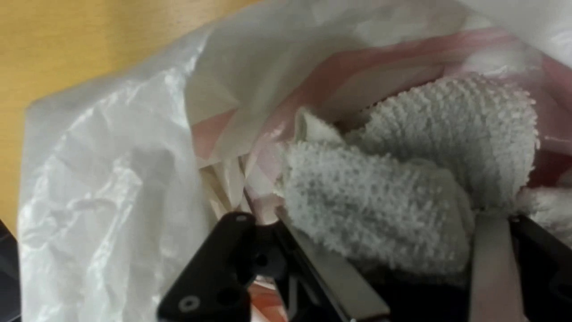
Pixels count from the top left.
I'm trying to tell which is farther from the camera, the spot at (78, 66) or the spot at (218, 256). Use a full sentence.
In terms of distance to the camera, between the spot at (78, 66) and the spot at (218, 256) the larger belongs to the spot at (78, 66).
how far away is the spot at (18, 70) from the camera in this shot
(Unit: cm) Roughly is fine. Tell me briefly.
The spot at (18, 70) sits 34 cm from the camera.
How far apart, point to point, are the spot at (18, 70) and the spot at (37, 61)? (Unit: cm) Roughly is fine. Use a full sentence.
A straight line from the spot at (18, 70) to the spot at (37, 61) would be 4 cm long.
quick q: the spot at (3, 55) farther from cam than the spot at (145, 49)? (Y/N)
Y
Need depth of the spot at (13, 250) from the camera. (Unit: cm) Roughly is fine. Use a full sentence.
In this image, the depth of the spot at (13, 250) is roughly 77 cm.
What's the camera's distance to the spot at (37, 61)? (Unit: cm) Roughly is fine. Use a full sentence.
The spot at (37, 61) has a depth from the camera of 32 cm.
